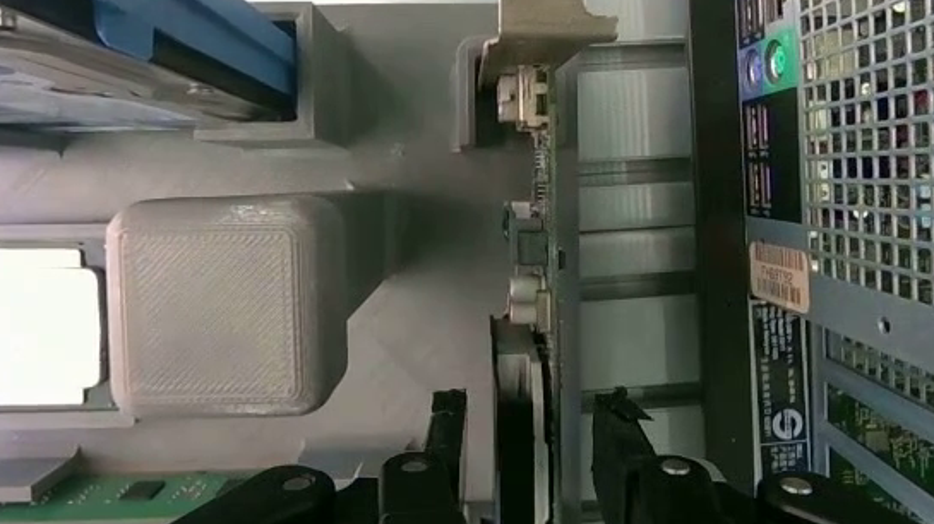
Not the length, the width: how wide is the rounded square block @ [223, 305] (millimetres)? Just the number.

30

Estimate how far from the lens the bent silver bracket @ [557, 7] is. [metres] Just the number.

0.106

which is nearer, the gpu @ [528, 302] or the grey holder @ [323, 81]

gpu

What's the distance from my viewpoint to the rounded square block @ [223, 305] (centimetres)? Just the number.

8.6

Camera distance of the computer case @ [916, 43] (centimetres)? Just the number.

13.2

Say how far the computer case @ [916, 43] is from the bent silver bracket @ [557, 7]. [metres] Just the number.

0.078

